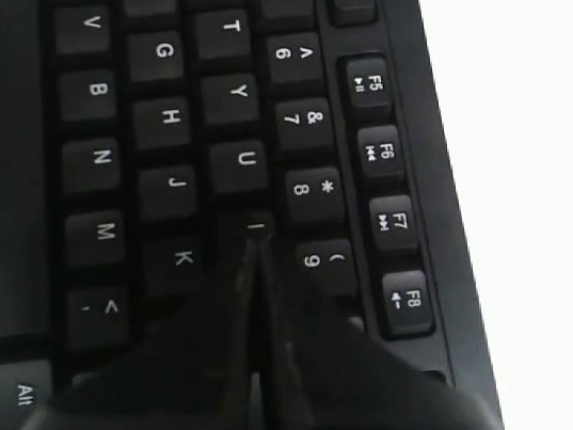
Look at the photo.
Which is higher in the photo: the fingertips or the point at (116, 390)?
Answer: The fingertips
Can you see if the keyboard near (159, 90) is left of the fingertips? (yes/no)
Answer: Yes
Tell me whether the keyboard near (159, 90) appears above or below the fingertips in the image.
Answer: Above
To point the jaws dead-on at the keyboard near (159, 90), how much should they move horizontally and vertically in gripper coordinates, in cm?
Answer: Left 2.6 cm, up 4.0 cm
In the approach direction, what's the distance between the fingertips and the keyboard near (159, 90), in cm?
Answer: 4.1 cm
